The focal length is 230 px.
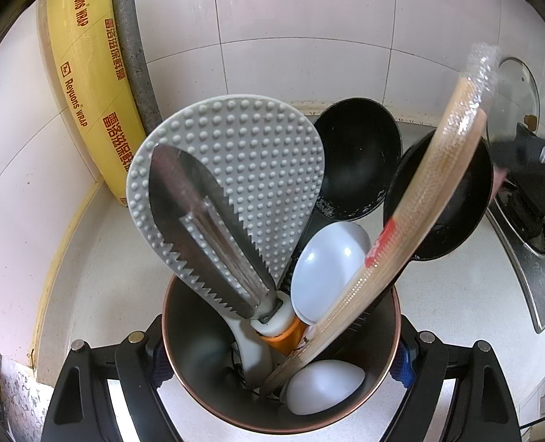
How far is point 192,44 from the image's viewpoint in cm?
34.1

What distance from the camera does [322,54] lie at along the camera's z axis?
1.161ft

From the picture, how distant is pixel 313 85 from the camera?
41.0 centimetres

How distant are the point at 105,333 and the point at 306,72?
21.44 inches

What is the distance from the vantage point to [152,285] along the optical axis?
0.227 meters

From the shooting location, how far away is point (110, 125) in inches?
8.82

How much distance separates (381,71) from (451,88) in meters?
0.190

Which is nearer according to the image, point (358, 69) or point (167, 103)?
point (358, 69)

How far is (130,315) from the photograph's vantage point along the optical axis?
7.98 inches

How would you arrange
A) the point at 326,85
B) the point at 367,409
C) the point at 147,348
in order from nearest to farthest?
the point at 147,348 → the point at 367,409 → the point at 326,85

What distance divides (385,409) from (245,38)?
58.8cm

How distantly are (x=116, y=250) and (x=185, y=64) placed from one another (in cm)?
39.2

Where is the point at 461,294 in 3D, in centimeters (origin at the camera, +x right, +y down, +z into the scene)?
(23.0, 8.7, 19.4)

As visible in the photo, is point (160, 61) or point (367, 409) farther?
point (160, 61)

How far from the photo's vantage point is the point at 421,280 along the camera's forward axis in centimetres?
21.4

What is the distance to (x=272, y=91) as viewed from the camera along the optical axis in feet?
1.402

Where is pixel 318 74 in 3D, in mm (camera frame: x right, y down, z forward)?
(91, -303, 390)

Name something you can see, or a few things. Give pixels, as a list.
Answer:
- grey dimpled rice paddle (250, 168)
- glass lid (515, 95)
- grey pipe (133, 51)
- yellow cling-wrap roll (85, 87)
- red utensil cup (197, 369)
- serrated peeler (203, 234)
